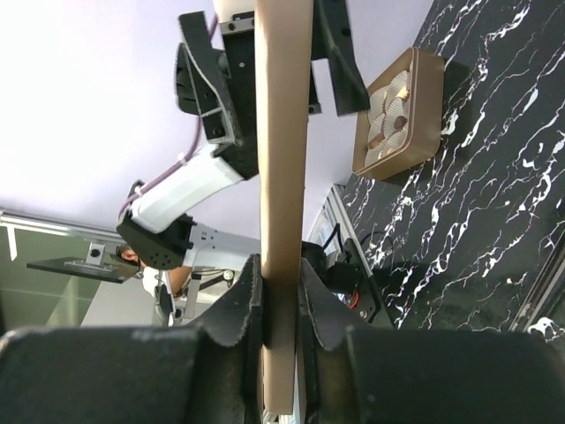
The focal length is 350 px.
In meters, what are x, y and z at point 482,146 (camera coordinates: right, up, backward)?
(0.260, 0.092, -0.454)

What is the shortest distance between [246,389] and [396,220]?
23.11 inches

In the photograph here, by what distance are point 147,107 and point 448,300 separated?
70.2 cm

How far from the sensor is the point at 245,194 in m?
0.919

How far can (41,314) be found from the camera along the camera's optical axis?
3214 millimetres

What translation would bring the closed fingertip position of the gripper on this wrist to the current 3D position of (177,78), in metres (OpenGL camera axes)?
(-0.111, 0.162, -0.206)

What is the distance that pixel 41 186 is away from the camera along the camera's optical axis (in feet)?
2.786

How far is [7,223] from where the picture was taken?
34.13 inches

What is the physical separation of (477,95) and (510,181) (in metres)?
0.150

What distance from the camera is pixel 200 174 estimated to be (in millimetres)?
446

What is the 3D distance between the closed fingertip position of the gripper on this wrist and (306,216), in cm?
84.5

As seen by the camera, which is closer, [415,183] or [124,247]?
[415,183]

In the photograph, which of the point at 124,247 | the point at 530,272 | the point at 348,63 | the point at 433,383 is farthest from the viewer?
the point at 124,247

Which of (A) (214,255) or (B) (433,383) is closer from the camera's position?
(B) (433,383)

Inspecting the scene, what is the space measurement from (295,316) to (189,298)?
3.251 ft

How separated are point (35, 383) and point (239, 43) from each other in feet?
1.024

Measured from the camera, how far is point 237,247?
0.599 meters

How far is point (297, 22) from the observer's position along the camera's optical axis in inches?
3.03

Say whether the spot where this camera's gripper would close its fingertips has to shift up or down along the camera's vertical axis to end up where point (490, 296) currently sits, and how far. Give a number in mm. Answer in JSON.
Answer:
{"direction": "down", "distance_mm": 74}

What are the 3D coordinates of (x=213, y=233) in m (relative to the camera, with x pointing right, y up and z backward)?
(-0.126, -0.031, -0.597)

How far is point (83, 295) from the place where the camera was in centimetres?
314.5

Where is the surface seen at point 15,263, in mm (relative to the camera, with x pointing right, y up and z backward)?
(-2323, -411, -2933)

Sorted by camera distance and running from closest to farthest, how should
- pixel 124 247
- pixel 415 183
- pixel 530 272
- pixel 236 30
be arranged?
pixel 236 30, pixel 530 272, pixel 415 183, pixel 124 247

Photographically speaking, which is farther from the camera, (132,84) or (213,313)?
(132,84)

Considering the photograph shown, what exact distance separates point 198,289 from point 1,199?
55.1 cm

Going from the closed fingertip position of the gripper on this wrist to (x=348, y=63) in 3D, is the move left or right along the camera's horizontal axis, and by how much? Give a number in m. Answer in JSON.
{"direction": "right", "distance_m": 0.047}

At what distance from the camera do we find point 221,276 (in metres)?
1.031
